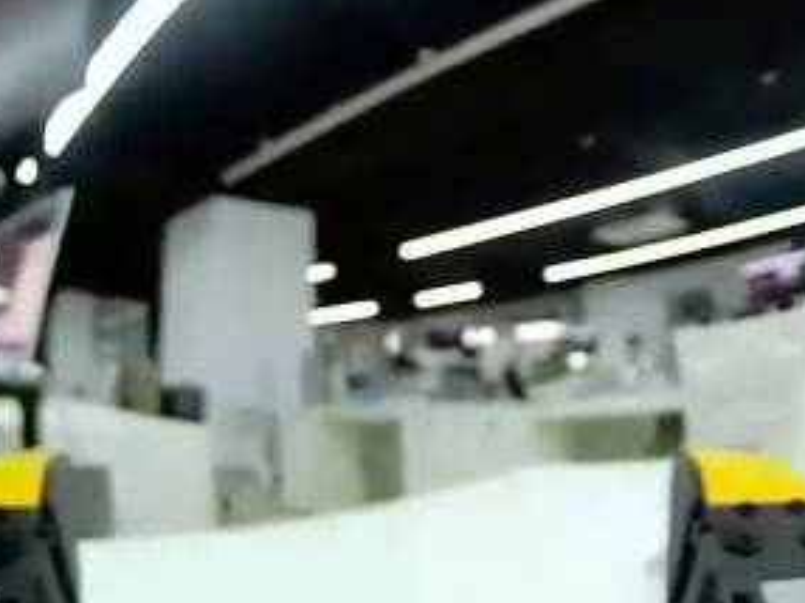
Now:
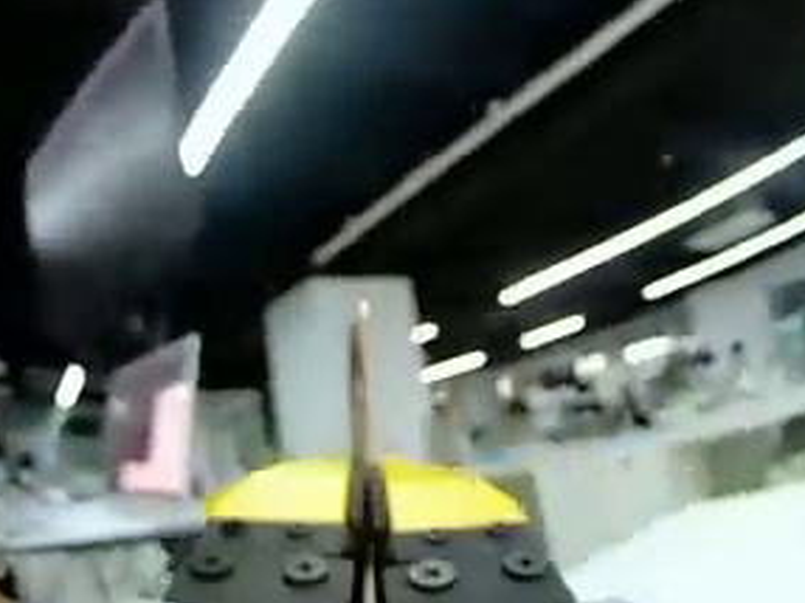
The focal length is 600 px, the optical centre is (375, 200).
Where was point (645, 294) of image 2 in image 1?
[545, 275]
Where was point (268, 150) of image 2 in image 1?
[196, 60]
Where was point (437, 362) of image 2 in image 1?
[328, 304]
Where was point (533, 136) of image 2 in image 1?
[462, 93]
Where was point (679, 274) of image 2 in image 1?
[582, 263]
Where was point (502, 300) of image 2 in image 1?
[402, 253]
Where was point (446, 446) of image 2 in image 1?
[325, 389]
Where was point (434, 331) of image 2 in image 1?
[331, 272]
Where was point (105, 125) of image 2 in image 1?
out of view
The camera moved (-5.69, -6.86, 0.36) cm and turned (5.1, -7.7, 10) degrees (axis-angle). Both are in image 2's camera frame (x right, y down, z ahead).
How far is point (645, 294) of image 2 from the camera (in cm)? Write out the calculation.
Same point in image 1: (545, 275)
Lens distortion: too large to triangulate
Depth ≈ 505.4 cm
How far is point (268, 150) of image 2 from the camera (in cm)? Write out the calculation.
Same point in image 1: (196, 60)
Lens distortion: too large to triangulate
Depth ≈ 358.3 cm
